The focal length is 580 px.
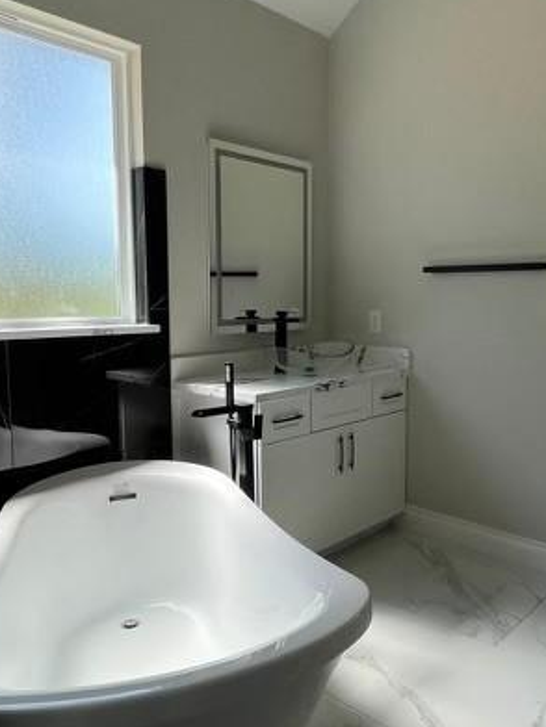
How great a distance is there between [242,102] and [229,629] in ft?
7.17

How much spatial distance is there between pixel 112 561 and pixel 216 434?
619 mm

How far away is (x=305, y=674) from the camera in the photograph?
97 cm

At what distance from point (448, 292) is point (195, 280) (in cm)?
115

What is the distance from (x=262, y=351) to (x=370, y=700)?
5.20 ft

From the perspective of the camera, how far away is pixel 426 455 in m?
2.81

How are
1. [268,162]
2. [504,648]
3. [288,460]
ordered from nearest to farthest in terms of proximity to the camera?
[504,648]
[288,460]
[268,162]

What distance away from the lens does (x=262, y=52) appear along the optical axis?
8.99 ft

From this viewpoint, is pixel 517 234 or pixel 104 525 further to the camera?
pixel 517 234

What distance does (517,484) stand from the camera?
8.14ft

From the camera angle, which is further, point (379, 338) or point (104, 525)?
point (379, 338)

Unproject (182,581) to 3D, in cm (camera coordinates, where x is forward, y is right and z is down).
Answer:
(198, -29, 72)

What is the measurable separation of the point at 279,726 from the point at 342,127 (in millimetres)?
2774

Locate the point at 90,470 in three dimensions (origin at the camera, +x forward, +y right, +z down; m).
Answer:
(2.14, -0.63, 0.38)

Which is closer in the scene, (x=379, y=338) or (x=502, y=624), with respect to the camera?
(x=502, y=624)

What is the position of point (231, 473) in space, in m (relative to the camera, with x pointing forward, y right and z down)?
(2.29, -0.15, 0.43)

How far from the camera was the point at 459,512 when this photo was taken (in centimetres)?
270

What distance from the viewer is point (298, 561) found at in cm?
137

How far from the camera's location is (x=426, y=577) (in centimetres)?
242

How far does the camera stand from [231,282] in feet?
8.89

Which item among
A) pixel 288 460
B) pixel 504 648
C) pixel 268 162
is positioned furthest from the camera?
pixel 268 162

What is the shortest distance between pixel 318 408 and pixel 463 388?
738 millimetres

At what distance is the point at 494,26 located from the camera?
240cm
